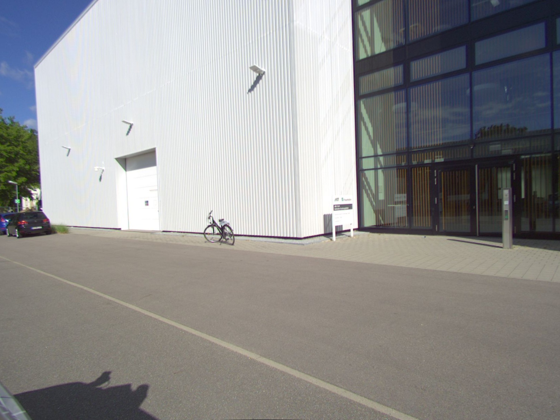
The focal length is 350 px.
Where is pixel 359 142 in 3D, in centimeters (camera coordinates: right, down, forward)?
(334, -274, 1478)

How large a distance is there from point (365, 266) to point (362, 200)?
785cm

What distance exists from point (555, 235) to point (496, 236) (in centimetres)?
147

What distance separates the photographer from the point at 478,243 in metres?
9.92

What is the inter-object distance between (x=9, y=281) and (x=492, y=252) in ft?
36.7

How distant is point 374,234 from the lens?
537 inches

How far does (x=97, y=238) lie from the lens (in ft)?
57.1

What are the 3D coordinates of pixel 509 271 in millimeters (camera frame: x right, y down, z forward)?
(4119, 1074, 6425)

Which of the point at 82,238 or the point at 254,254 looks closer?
the point at 254,254

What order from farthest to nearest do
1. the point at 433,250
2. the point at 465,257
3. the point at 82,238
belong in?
the point at 82,238 → the point at 433,250 → the point at 465,257

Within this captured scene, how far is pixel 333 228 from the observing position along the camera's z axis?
43.2ft

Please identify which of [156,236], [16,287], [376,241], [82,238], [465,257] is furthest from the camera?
[82,238]

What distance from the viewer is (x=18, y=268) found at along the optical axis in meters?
9.65

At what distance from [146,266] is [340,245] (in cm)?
567

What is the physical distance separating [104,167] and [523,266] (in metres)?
22.5

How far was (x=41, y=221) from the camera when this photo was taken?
20.3 metres

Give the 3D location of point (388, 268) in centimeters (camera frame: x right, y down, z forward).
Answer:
(219, 115, 717)

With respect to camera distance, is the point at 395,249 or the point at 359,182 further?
the point at 359,182

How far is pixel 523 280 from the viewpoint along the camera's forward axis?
585cm

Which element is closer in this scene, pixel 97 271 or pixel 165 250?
pixel 97 271

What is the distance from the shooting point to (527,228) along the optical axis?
430 inches

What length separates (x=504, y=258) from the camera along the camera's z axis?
7652 mm

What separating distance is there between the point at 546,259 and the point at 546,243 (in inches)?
111
